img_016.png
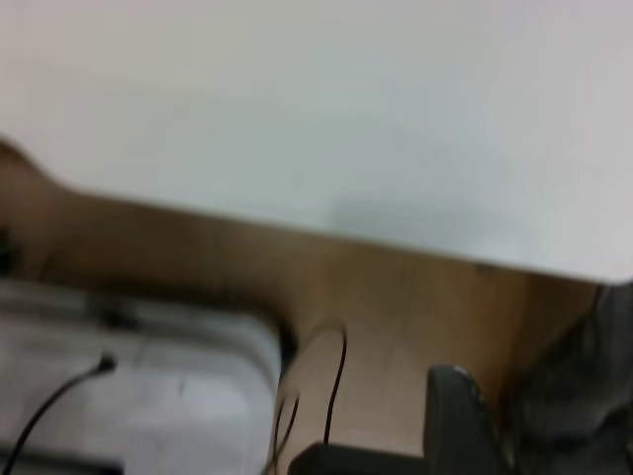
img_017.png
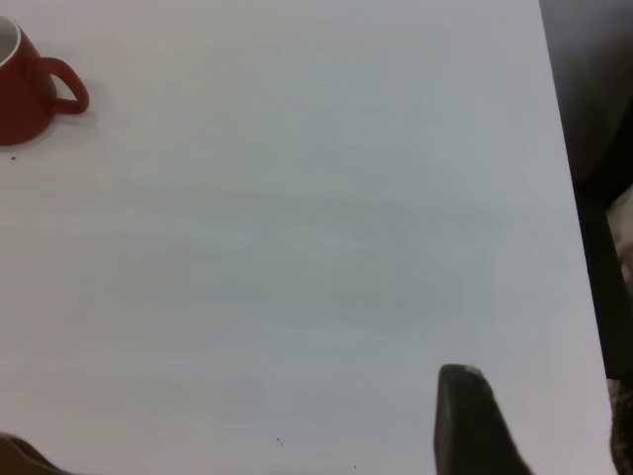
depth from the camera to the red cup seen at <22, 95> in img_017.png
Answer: 20.4 inches
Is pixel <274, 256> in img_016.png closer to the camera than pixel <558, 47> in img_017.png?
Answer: yes
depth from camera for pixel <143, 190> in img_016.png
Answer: 16.1 inches
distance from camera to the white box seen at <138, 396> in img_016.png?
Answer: 25.2 inches
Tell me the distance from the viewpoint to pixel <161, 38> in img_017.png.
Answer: 24.6 inches
